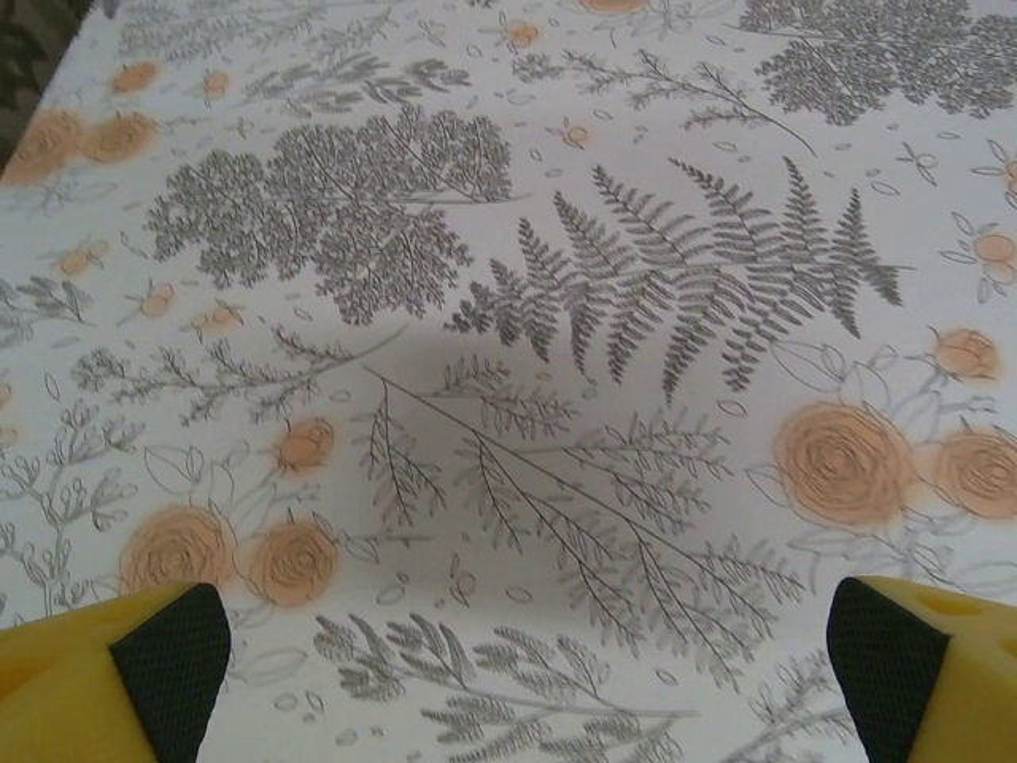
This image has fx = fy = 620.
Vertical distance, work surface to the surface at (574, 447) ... 0.0 centimeters
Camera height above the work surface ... 19.6 centimeters
